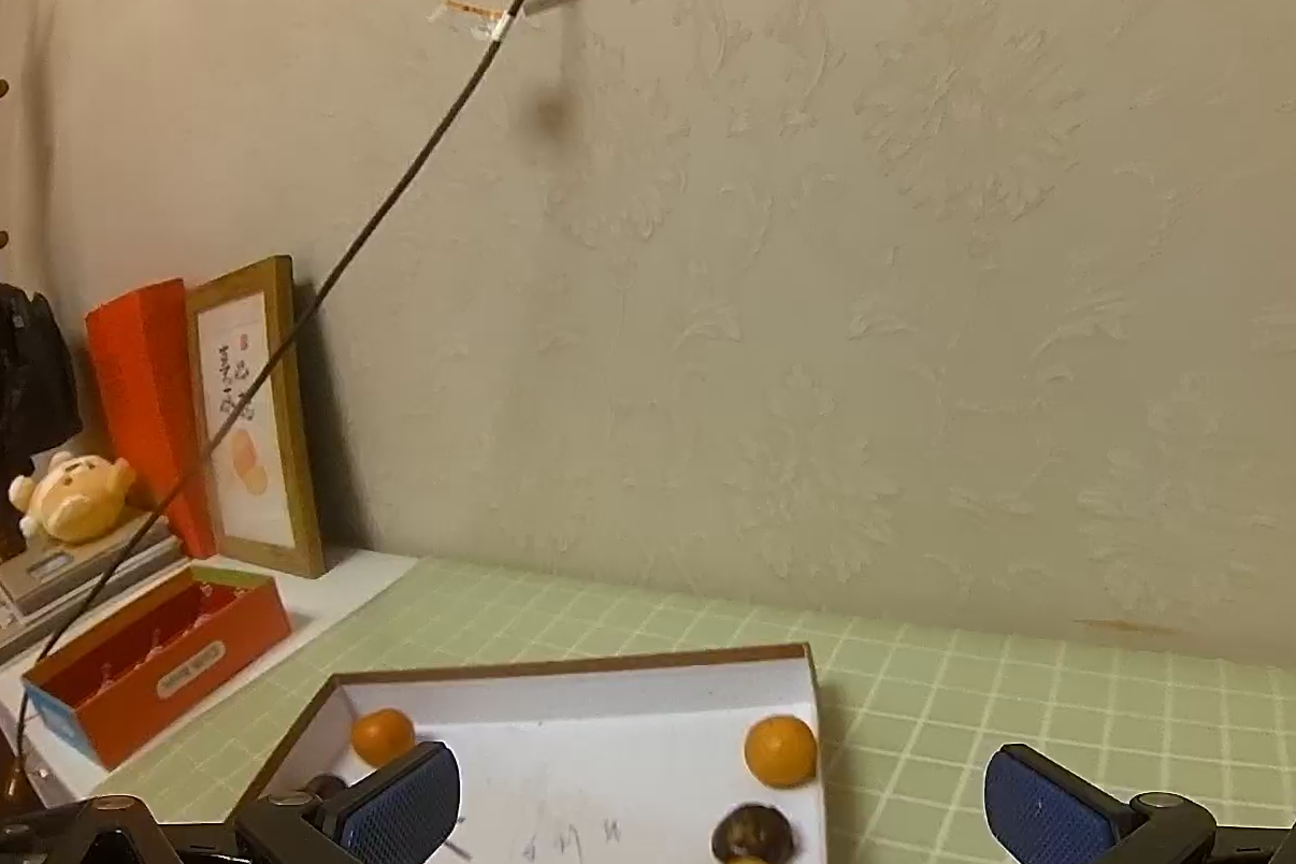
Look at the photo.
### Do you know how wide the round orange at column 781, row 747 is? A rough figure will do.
approx. 39mm

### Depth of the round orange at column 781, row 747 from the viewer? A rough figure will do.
approx. 419mm

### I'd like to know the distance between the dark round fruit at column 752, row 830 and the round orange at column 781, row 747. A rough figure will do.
approx. 58mm

